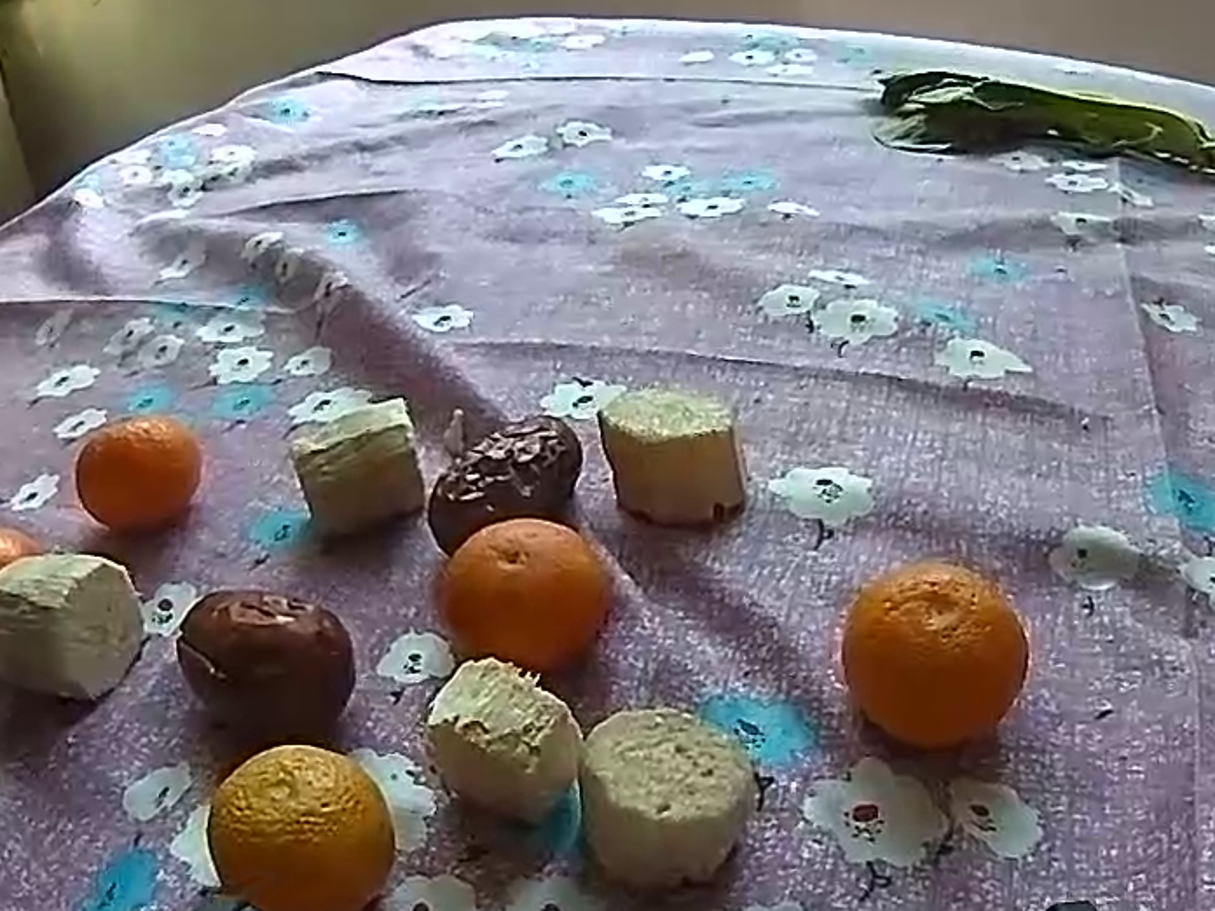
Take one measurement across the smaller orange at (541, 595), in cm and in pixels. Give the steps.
True size ≈ 3.5 cm
Edge pixels: (442, 573), (607, 611)
Apparent size = √((607 − 442)² + (611 − 573)²) = 169 px
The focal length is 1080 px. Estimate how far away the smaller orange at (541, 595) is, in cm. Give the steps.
Distance = focal length × true size / apparent size = 1080 × 3.5 / 169 = 22.4 cm
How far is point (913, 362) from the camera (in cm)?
31.1
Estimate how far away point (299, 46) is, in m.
1.502
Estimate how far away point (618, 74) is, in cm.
59.7
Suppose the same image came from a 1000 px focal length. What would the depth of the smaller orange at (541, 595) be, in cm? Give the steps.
Distance = focal length × true size / apparent size = 1000 × 3.5 / 169 = 20.7 cm
